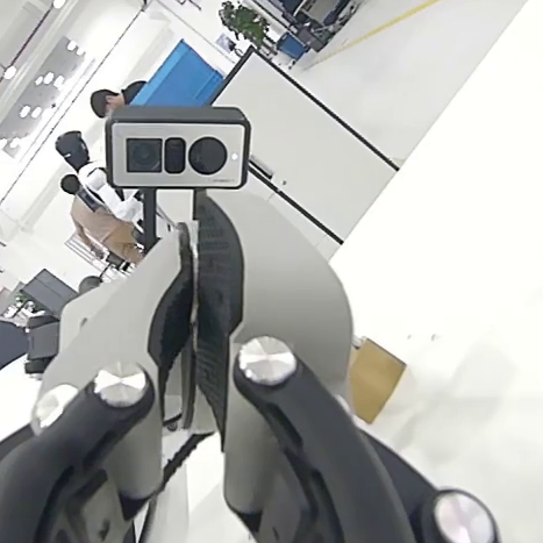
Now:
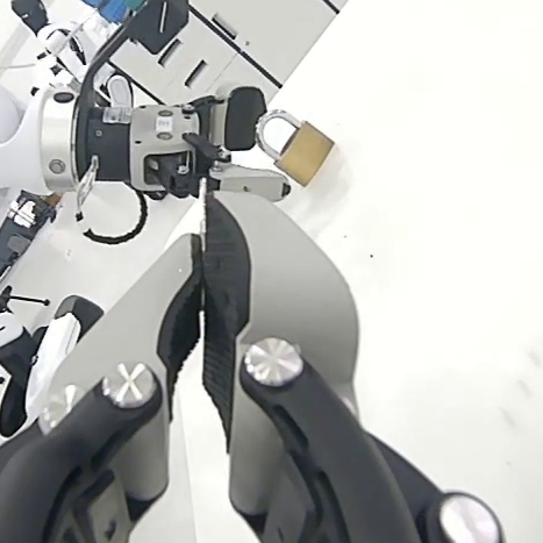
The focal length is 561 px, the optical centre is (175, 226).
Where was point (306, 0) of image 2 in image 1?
[346, 140]
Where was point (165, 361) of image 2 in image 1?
on the gripper
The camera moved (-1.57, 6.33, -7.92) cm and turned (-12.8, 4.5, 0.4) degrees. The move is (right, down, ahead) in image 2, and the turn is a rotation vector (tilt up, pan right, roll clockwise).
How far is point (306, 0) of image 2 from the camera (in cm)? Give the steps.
Match in image 1: (346, 140)
Lens distortion: small
With the camera's turn undone = (346, 140) rotated by (12.8, -4.5, -0.4) degrees = (307, 7)
Shift in y = 7 - 0 = 7 px, too small to triangulate
Depth ~ 210.1 cm
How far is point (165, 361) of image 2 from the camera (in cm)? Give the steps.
Match in image 1: it moves with the camera, so can't triangulate
Depth ~ 9.4 cm
